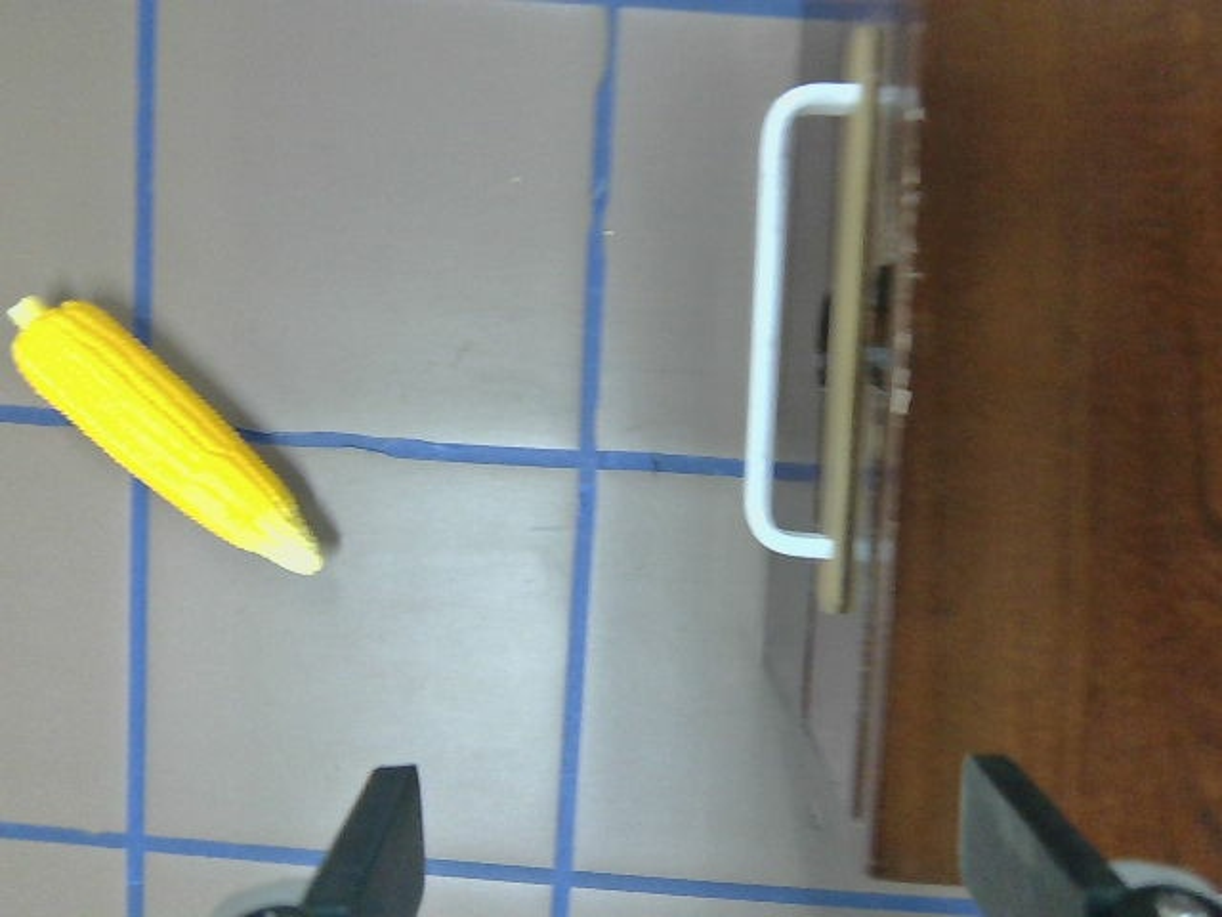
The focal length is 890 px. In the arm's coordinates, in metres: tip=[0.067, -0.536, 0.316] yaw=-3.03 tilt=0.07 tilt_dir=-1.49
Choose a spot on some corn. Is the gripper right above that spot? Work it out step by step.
Corn: pixel (79, 358)
Spot straight below the gripper: (643, 540)
Gap right in the picture ≈ -0.275 m
Gap up in the picture ≈ 0.103 m
Picture right, in the arm's axes = (cos(yaw), sin(yaw)) = (cos(-3.03), sin(-3.03)) = (-0.994, -0.111)
Picture up, in the arm's axes = (-sin(yaw), cos(yaw)) = (0.111, -0.994)
Move = gap right × picture right + gap up × picture up = -0.275 × (-0.994, -0.111) + 0.103 × (0.111, -0.994) = (0.285, -0.072) m
New position = tip + move = (0.067, -0.536) + (0.285, -0.072) = (0.352, -0.608) m
Distance to move = √(0.285² + (-0.072)²) = 0.294 m
Lined up (within 0.02 m)? 0.294 ≥ 0.02, so no
